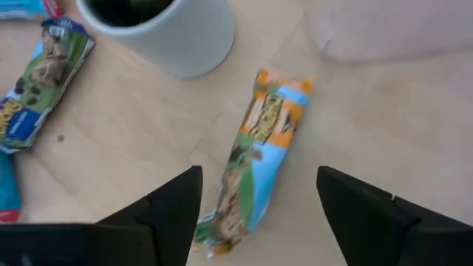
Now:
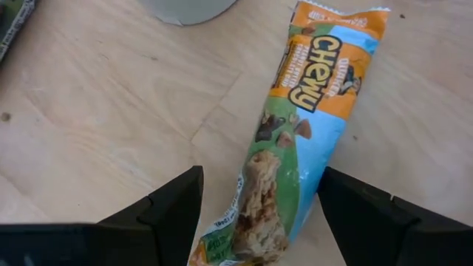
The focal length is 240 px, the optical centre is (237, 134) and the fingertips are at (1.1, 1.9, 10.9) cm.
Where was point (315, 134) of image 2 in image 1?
[265, 158]
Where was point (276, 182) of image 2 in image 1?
[238, 189]
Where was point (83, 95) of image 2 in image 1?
[114, 123]
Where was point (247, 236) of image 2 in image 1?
[220, 224]
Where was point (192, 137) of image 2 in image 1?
[189, 155]
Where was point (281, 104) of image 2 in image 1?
[244, 139]
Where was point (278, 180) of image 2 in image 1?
[240, 188]
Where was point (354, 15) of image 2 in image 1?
[293, 80]
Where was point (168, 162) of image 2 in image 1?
[172, 172]
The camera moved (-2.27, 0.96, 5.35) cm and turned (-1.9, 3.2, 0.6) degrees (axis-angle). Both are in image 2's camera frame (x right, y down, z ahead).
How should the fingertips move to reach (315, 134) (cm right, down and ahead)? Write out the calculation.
In image 1: (265, 158)
Lens distortion: small
With the camera's turn undone = (265, 158) rotated by (1.9, -3.2, -0.6) degrees = (252, 150)
Shift in x = 252 - 315 = -63 px
Pixels from centre = 252 - 237 = 15 px
Depth = (focal length * move right - pixels from centre * move ahead) / shift = (240 * (-2.27) - 15 * 5.35) / (-63) = (-544.8 - 80.25) / (-63) = -625.05 / (-63) = 9.9 cm
Right of the camera = (x - centre x) * depth / focal length = (315 - 237) * 9.9 / 240 = 3.2 cm
Down from the camera = (y - centre y) * depth / focal length = (134 - 134) * 9.9 / 240 = 0.0 cm
Offset = (right, down, depth) - fingertips = (3.2, 0.0, 9.9) - (1.1, 1.9, 10.9) = (2.1, -1.9, -1.0) cm
Between the fingers? no
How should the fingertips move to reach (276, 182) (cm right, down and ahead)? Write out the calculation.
In image 1: (238, 189)
Lens distortion: small
With the camera's turn undone = (238, 189) rotated by (1.9, -3.2, -0.6) degrees = (225, 181)
Shift in x = 225 - 276 = -51 px
Pixels from centre = 225 - 237 = -12 px
Depth = (focal length * move right - pixels from centre * move ahead) / shift = (240 * (-2.27) - (-12) * 5.35) / (-51) = (-544.8 - (-64.2)) / (-51) = -480.6 / (-51) = 9.4 cm
Right of the camera = (x - centre x) * depth / focal length = (276 - 237) * 9.4 / 240 = 1.5 cm
Down from the camera = (y - centre y) * depth / focal length = (182 - 134) * 9.4 / 240 = 1.9 cm
Offset = (right, down, depth) - fingertips = (1.5, 1.9, 9.4) - (1.1, 1.9, 10.9) = (0.4, 0.0, -1.5) cm
Between the fingers? yes
